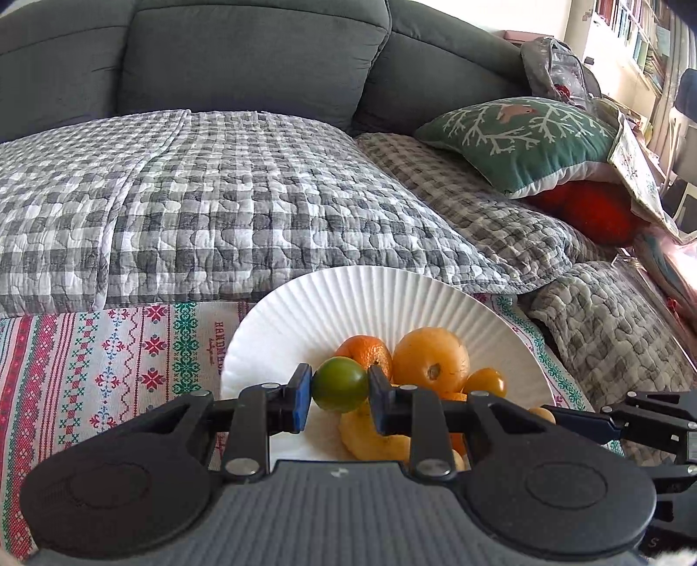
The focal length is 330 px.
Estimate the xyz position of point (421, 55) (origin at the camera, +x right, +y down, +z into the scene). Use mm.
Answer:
(202, -595, 613)

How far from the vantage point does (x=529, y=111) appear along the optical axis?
0.387 metres

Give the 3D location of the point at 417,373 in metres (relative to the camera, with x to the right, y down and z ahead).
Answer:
(0.047, 0.045, 0.188)

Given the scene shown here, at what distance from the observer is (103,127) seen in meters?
0.411

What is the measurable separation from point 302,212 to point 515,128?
0.366m

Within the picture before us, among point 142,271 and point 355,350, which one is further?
point 142,271

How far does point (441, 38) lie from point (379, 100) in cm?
27.7

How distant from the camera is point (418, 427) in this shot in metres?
0.079

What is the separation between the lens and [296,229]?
10.20 inches

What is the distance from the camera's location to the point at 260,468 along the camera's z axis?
0.060 metres

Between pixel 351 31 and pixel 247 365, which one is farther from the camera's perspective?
pixel 351 31

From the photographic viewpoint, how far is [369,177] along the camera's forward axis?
0.376 meters

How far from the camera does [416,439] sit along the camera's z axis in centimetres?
7.3

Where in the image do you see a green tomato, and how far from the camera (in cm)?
[339, 391], 13.9 cm

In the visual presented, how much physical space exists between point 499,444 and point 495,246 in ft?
1.079

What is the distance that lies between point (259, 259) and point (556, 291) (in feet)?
0.986

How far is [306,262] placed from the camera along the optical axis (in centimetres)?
25.3

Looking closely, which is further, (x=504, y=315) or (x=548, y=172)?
(x=548, y=172)
